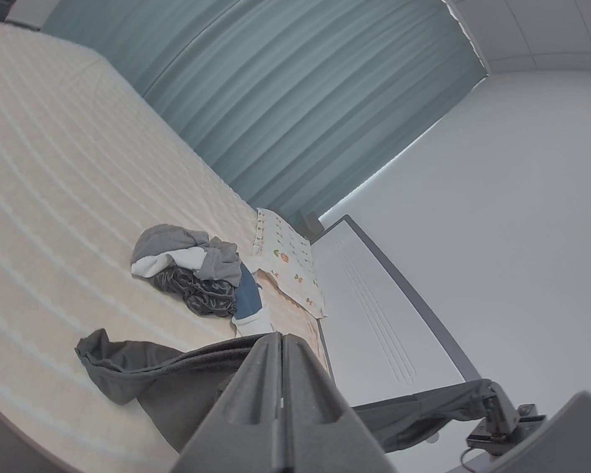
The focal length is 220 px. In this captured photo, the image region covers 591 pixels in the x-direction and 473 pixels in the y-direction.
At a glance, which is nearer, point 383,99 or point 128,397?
point 128,397

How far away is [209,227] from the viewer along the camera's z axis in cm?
78.8

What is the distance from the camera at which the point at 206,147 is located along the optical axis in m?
1.50

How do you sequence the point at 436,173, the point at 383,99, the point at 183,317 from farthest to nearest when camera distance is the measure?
the point at 383,99 → the point at 436,173 → the point at 183,317

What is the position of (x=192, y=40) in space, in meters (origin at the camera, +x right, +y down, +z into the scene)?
(-0.724, -1.411, 1.109)

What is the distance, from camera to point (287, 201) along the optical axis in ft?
5.83

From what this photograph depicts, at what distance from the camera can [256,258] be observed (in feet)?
2.31

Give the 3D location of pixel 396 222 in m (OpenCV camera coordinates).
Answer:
(0.556, -0.076, 1.146)

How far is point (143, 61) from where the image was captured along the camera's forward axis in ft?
3.63

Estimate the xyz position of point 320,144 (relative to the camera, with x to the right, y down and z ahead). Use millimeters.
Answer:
(195, -705, 1592)

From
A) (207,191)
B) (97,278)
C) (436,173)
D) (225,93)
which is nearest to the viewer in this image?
(97,278)

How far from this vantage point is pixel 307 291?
985mm

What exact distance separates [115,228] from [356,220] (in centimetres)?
131.2

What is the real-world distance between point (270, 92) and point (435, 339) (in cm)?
168.9

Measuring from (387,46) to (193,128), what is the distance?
5.418 ft

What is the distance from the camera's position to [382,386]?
59.9 centimetres

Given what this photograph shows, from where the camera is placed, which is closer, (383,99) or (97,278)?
(97,278)

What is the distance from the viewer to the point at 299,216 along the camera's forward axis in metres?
1.84

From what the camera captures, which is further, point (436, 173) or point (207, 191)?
point (436, 173)

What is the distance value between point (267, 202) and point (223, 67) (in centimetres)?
109.5

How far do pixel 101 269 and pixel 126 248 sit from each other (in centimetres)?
9.2

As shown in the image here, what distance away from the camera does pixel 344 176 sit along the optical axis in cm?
173.1

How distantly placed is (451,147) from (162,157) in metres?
1.70
